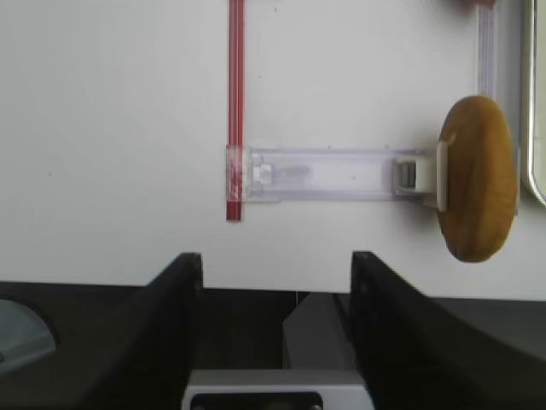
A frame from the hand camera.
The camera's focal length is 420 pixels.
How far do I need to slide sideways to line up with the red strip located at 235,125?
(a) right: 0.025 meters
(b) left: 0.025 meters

b

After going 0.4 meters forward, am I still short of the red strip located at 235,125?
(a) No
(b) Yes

a

